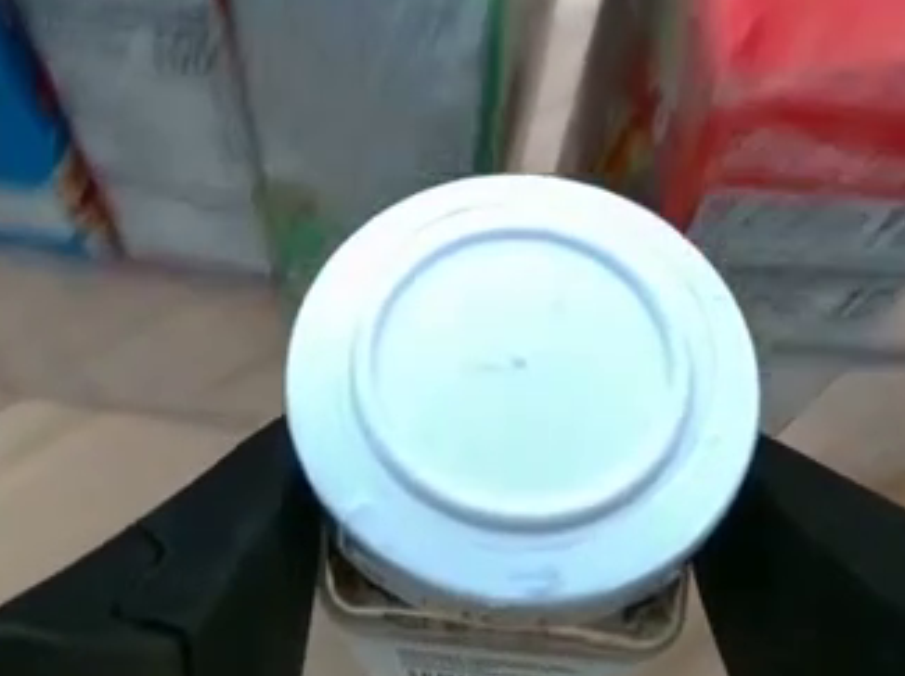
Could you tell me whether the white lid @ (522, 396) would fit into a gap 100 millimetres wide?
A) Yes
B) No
A

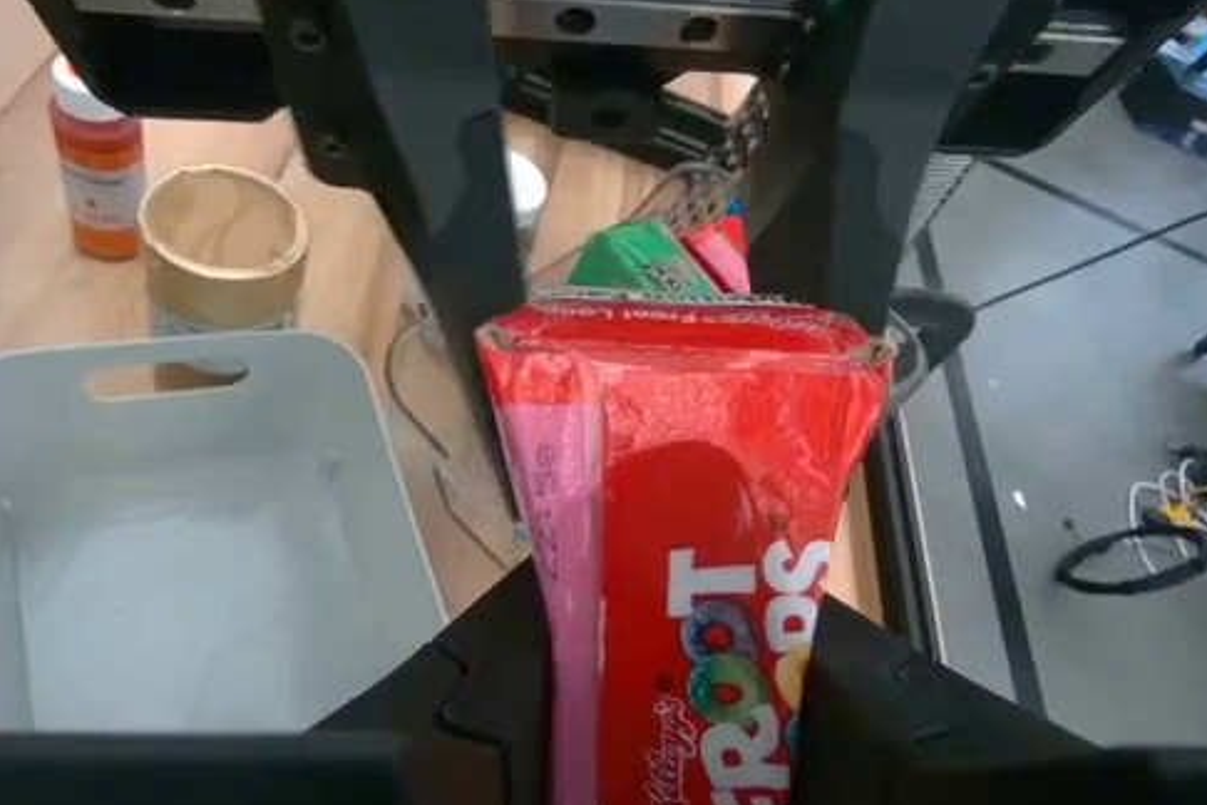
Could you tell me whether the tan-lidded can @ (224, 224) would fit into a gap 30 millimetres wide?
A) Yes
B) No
B

